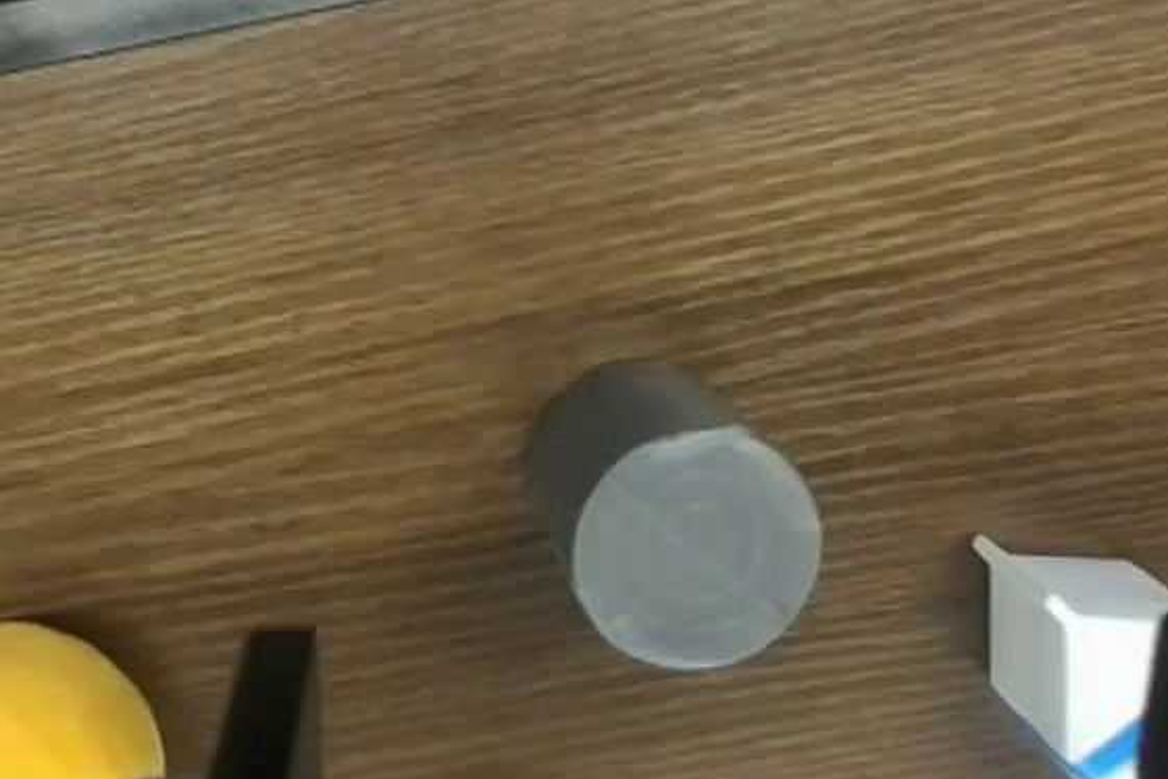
the grey cylinder at (675, 507) grip opening ... 1.6 in
depth of the grey cylinder at (675, 507) ... 9.9 in
